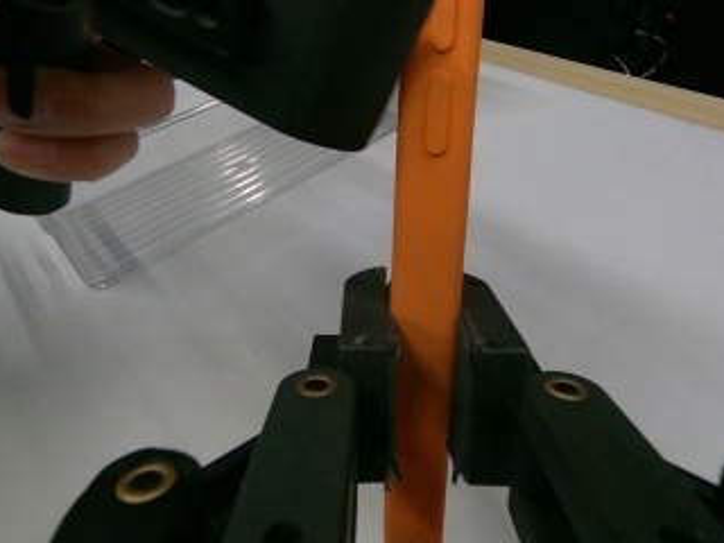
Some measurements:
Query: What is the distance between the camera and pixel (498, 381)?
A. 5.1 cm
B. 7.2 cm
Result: B. 7.2 cm
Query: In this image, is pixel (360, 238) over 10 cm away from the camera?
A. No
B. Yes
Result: B. Yes
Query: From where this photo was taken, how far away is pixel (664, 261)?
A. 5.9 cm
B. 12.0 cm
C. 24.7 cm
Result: C. 24.7 cm
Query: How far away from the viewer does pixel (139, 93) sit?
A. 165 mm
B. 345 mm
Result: A. 165 mm
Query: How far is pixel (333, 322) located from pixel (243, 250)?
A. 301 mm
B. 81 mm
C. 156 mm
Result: B. 81 mm
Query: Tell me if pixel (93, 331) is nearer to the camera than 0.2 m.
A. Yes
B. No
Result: B. No
